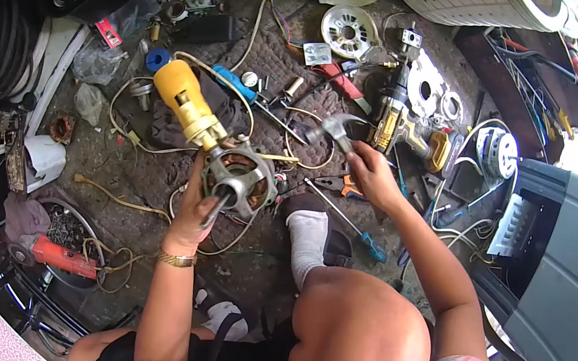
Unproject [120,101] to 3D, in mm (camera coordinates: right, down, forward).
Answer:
(-374, -189, 504)

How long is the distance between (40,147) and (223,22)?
0.495m

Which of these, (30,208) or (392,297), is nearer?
(392,297)

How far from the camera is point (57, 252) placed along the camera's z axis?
473 mm

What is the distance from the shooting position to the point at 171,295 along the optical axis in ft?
1.011

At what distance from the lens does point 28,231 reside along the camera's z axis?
0.456 meters

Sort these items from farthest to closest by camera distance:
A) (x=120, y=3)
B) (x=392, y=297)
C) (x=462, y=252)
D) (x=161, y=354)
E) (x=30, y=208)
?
(x=462, y=252) > (x=30, y=208) > (x=120, y=3) > (x=161, y=354) > (x=392, y=297)

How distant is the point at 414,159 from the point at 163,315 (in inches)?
22.91

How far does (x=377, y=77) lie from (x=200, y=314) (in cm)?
71.4

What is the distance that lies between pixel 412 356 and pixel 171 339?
0.306m

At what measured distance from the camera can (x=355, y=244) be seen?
64.5 cm

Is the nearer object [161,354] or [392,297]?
[392,297]

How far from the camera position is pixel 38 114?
435 millimetres

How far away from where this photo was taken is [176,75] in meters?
0.308

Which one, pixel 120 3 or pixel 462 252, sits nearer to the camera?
pixel 120 3

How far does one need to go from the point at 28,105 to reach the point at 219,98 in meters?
0.500

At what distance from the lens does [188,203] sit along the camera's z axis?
31.2 cm

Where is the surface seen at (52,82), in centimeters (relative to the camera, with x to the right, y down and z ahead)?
(-54.3, -25.1, 42.0)

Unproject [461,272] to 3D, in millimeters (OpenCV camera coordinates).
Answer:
(256, 124, 313)

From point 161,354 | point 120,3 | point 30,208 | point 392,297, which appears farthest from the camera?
point 30,208

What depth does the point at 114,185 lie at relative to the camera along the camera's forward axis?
56.5cm

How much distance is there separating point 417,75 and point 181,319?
63.1 centimetres

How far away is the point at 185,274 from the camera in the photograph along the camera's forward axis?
12.84 inches
